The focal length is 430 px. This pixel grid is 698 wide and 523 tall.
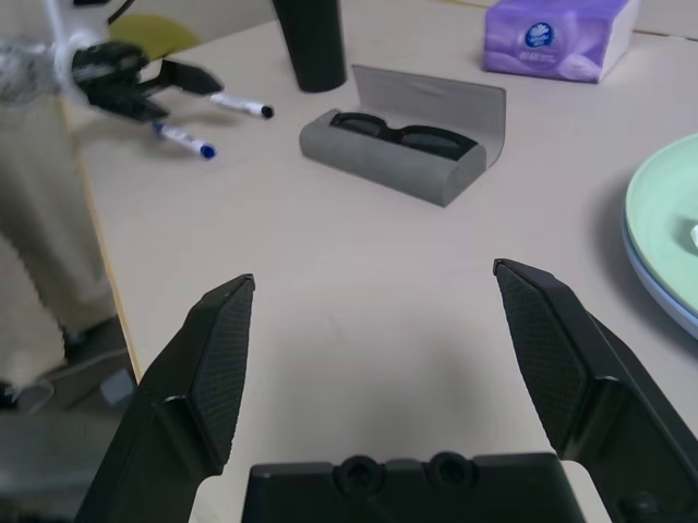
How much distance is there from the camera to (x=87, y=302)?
1.323 metres

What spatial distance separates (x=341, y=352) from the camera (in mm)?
235

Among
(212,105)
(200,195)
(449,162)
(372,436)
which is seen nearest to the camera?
(372,436)

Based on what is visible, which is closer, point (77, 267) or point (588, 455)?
point (588, 455)

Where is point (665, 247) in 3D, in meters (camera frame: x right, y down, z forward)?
(0.181, -0.008, 0.238)

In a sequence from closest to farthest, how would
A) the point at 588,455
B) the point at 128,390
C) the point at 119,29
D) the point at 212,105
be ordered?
the point at 588,455, the point at 212,105, the point at 119,29, the point at 128,390

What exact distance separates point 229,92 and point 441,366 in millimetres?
474

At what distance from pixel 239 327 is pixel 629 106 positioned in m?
0.407

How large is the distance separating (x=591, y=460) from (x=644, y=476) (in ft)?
0.046

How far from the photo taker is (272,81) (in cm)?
55.7

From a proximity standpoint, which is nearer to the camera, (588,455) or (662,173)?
(588,455)

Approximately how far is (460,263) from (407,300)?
0.044m

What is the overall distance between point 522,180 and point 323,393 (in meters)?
0.217

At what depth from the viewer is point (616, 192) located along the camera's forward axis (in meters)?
0.292

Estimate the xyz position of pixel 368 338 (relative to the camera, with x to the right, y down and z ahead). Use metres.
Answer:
(0.014, 0.043, 0.239)

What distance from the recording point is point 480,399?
0.664 feet

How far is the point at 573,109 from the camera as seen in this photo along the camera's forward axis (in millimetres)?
381

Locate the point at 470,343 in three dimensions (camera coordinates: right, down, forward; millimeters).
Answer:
(67, 43, 225)

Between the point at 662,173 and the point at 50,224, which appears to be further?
the point at 50,224

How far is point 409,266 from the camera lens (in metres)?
0.274

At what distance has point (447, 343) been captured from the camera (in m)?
0.228

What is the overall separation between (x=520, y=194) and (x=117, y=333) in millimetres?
1319

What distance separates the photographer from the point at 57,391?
1.180 meters
